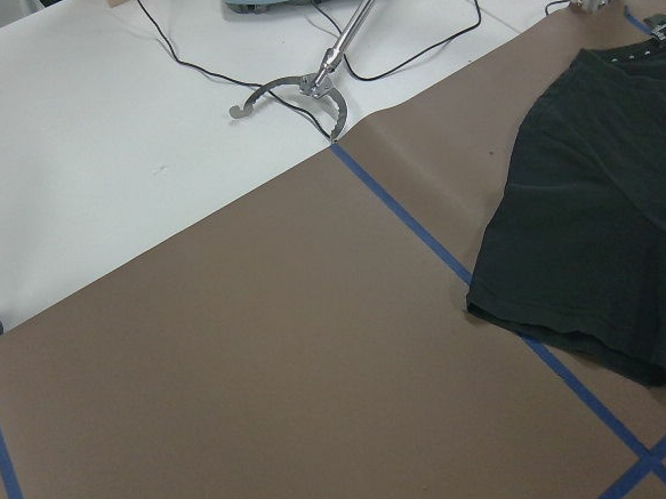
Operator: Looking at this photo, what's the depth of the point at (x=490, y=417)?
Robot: around 16.1 in
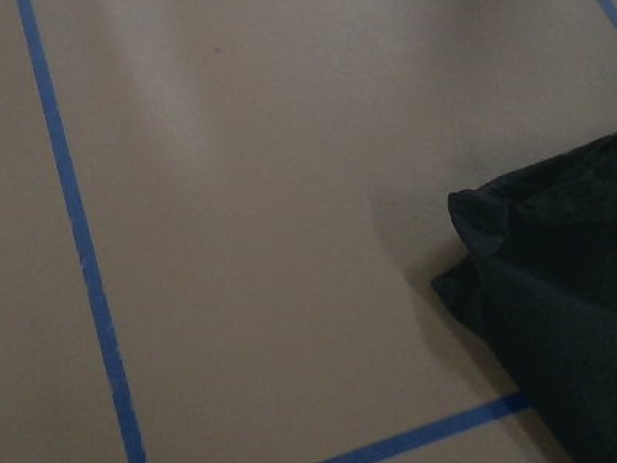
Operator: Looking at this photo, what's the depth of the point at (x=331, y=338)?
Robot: around 15.6 in
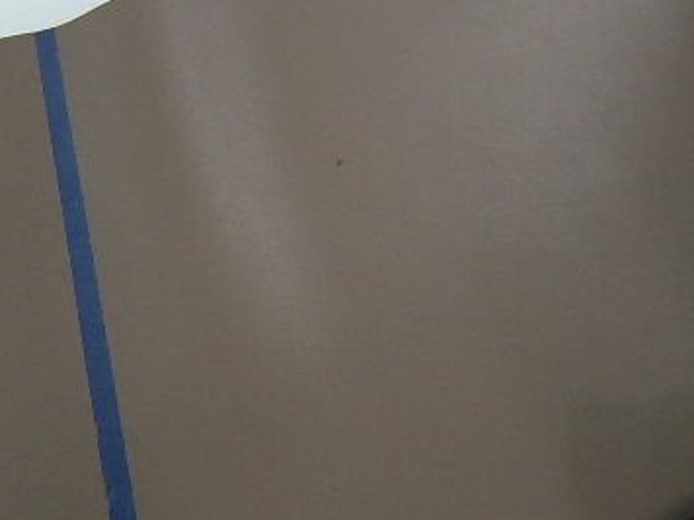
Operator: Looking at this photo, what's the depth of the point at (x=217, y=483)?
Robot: around 13.8 in
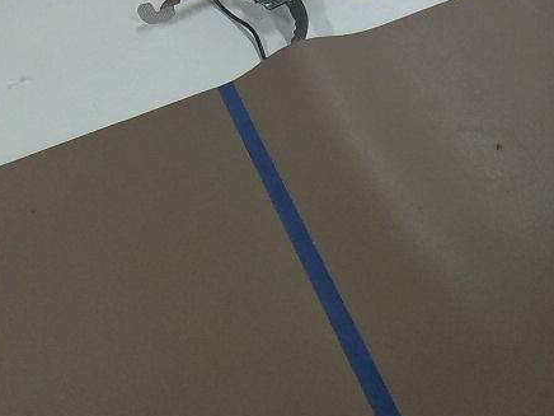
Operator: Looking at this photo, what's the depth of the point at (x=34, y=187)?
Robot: around 13.5 in
